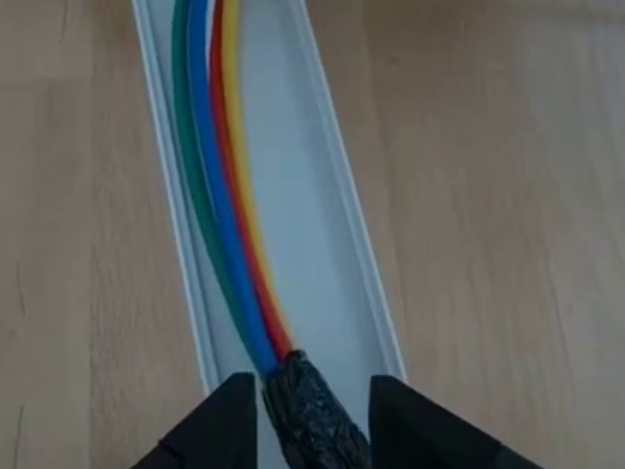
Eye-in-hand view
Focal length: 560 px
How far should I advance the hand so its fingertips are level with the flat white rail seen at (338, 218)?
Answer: 6.5 cm
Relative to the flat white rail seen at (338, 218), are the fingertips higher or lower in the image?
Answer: lower
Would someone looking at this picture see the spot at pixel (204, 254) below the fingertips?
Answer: no
